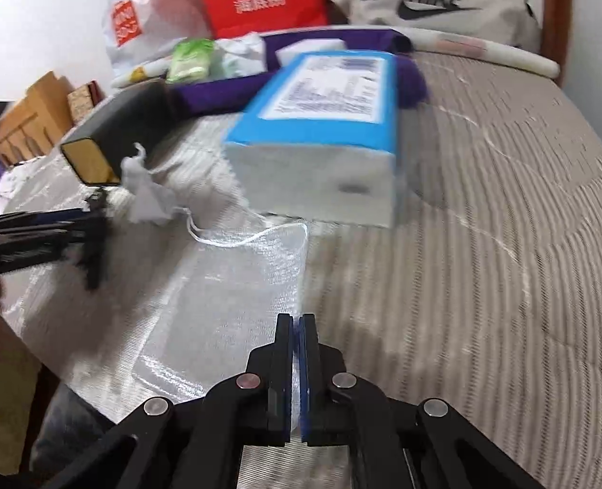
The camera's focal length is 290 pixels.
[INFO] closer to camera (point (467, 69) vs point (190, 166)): point (190, 166)
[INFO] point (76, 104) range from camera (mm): 717
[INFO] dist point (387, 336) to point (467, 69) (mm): 397
